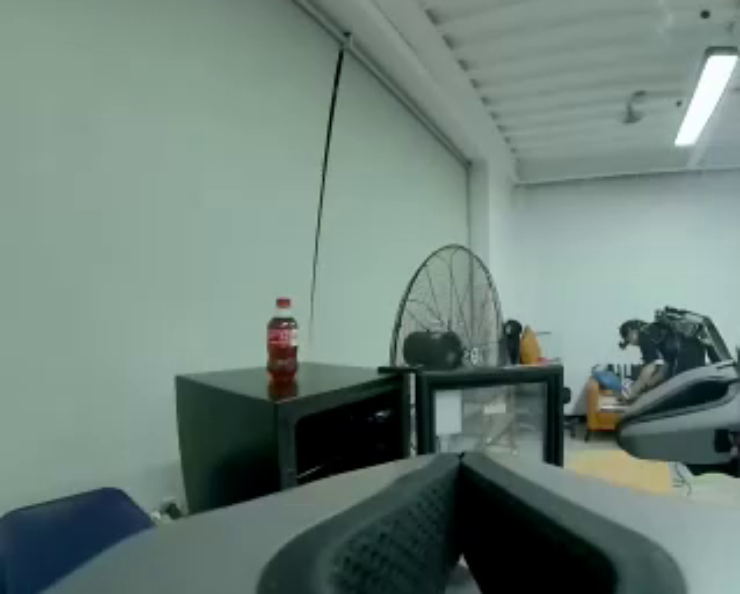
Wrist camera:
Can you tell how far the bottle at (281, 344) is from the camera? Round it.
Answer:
~2 ft.
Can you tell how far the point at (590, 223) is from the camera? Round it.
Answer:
~10 ft.
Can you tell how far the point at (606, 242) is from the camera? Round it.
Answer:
~10 ft.
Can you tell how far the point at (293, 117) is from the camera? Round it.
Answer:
~5 ft.
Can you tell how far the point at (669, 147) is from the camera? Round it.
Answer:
~8 ft.
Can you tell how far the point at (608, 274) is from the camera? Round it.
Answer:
~10 ft.
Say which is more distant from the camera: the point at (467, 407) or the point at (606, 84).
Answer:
The point at (606, 84).
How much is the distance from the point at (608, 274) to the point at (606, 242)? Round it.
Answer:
~1 ft.
